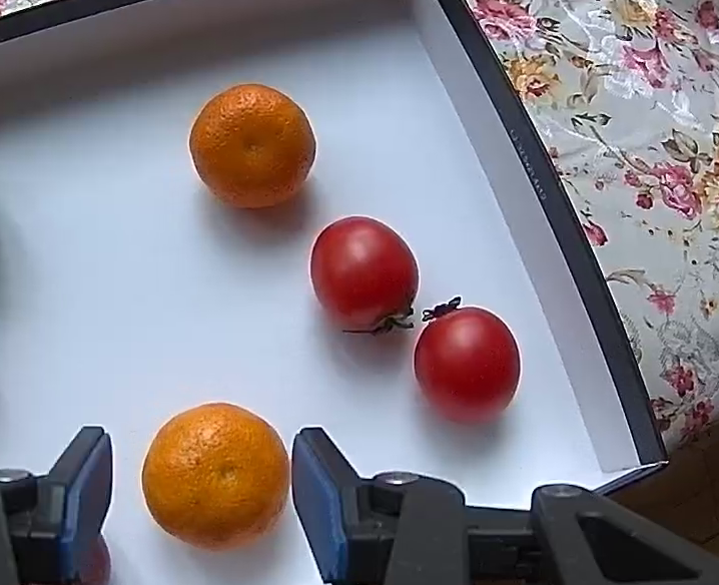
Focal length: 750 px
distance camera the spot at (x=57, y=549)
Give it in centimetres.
8.7 centimetres

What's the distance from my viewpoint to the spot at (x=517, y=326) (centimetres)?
26.1 centimetres

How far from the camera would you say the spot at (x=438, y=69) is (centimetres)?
28.8 centimetres

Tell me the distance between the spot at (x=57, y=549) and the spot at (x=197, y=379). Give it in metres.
0.154 metres

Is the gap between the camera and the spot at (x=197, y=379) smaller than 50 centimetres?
yes

